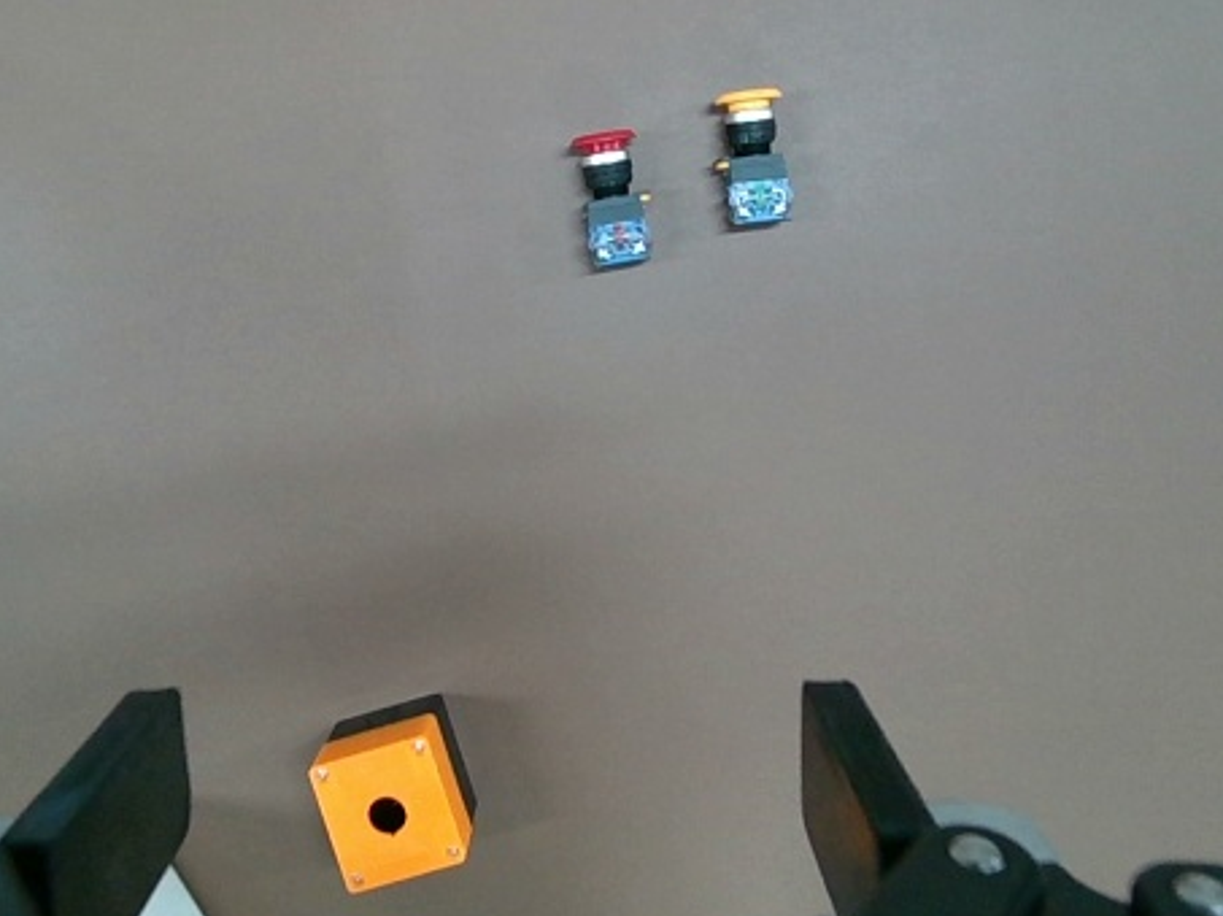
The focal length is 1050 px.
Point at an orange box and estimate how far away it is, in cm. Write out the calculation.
Pixel: (390, 784)
Endpoints: (323, 815), (466, 773)
Span in the image = sqrt((466 - 323)^2 + (815 - 773)^2) = 149 px
Physical span ≈ 8.3 cm
Depth = focal length * physical span / span in the image = 1050 * 8.3 / 149 = 58.5 cm
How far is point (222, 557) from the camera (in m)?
0.649
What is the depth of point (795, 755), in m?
0.645
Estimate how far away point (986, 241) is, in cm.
62.7
